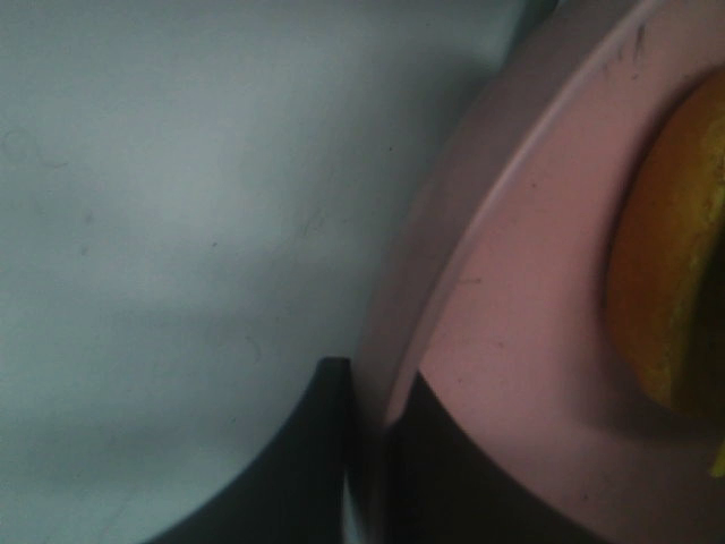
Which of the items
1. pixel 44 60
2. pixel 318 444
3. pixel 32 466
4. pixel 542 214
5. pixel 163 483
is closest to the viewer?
pixel 318 444

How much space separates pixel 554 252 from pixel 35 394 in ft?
0.553

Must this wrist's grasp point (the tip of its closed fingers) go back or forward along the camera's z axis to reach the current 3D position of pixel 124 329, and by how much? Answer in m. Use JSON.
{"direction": "forward", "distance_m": 0.076}

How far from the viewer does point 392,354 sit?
0.279ft

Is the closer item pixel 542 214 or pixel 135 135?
pixel 542 214

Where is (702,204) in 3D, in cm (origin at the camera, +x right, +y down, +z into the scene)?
(7.0, -0.9, 11.8)

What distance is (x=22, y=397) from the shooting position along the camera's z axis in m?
0.185

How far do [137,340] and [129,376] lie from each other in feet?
0.045

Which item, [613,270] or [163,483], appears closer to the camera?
[613,270]

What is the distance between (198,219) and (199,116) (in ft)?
0.117

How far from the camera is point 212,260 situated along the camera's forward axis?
0.207 metres

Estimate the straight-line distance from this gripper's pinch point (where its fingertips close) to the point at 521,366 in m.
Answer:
0.036

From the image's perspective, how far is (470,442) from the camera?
83 millimetres

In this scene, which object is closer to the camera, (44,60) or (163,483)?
(44,60)

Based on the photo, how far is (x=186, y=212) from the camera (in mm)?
197

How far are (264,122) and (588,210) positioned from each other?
0.122 m

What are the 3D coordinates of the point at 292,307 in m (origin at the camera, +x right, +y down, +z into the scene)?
(-0.029, 0.024, 0.232)

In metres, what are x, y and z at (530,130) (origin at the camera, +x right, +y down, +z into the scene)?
(0.022, -0.016, 0.074)

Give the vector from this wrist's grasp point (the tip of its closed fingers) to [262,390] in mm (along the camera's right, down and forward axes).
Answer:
(-42, 27, 115)

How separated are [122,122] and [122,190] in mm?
22

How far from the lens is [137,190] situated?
186 millimetres

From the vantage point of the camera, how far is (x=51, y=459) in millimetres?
196

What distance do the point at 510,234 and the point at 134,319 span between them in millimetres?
141

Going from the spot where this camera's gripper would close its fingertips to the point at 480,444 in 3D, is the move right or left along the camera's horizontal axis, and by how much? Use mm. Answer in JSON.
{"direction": "right", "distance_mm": 26}

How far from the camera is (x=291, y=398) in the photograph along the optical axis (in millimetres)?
244

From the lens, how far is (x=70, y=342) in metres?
0.188

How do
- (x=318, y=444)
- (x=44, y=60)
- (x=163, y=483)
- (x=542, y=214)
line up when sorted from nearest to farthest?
(x=318, y=444) < (x=542, y=214) < (x=44, y=60) < (x=163, y=483)
